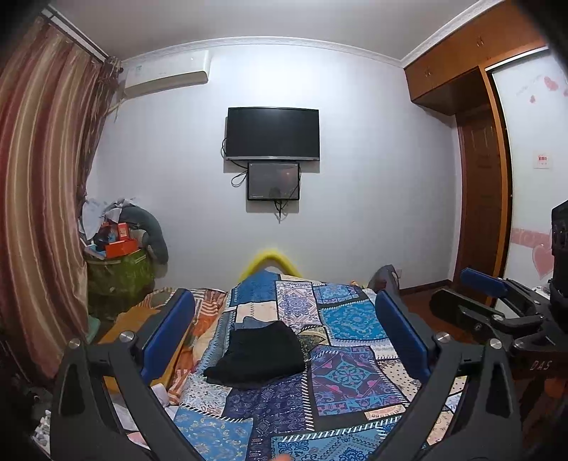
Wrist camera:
How far is the surface at (371, 92) from where the picture was taken? Roughly is fine.
1.7 metres.
Find the depth of the TV seen at (272, 134). Roughly is fine.
1.6 metres.
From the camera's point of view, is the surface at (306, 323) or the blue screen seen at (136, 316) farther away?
Not in view.
